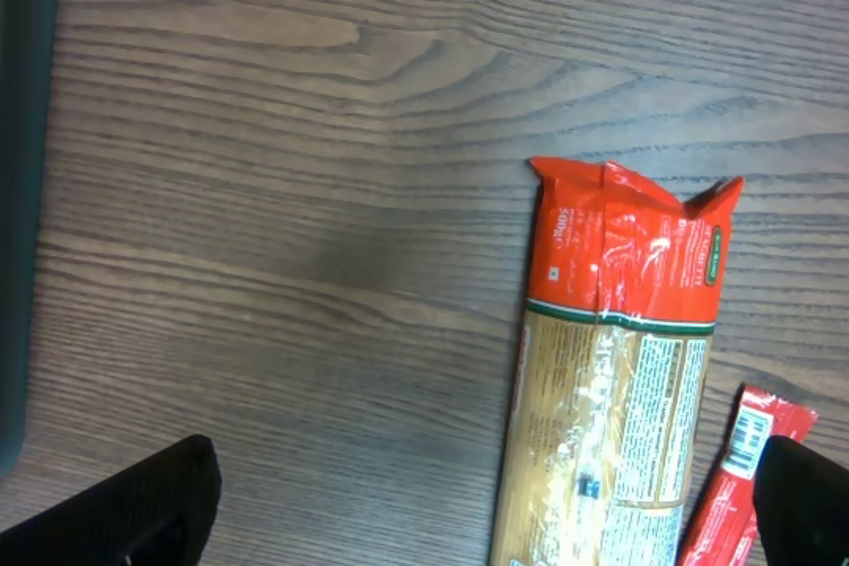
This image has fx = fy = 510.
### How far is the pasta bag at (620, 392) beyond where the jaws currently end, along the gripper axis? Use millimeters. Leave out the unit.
102

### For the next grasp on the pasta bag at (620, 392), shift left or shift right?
right

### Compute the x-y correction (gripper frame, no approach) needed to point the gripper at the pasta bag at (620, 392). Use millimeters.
59 right, then 63 down

